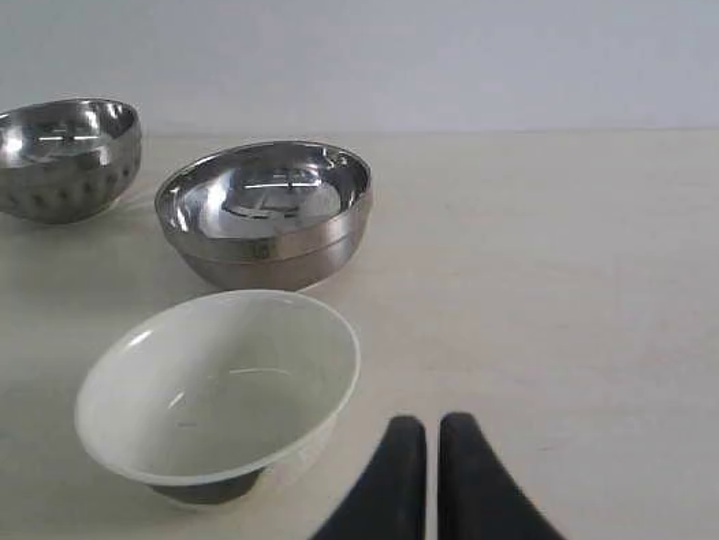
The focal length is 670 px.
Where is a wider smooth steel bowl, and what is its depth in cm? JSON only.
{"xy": [267, 209], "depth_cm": 49.9}
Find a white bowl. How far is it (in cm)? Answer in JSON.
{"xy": [220, 390], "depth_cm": 38.3}
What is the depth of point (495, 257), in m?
0.486
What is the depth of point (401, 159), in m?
0.628
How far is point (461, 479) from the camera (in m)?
0.092
